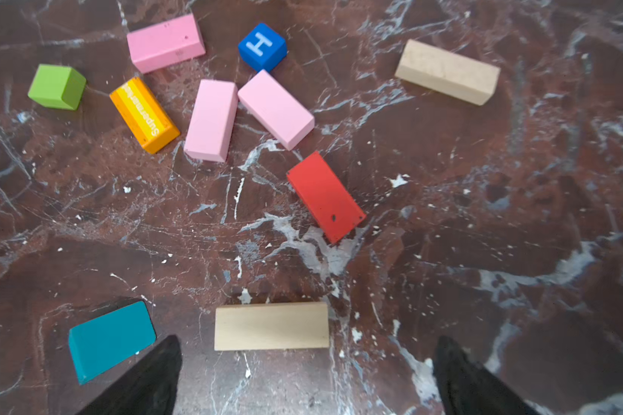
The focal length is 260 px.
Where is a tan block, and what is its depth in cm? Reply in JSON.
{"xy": [271, 326], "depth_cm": 16.8}
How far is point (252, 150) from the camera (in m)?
0.211
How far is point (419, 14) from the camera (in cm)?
23.6
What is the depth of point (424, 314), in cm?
17.9
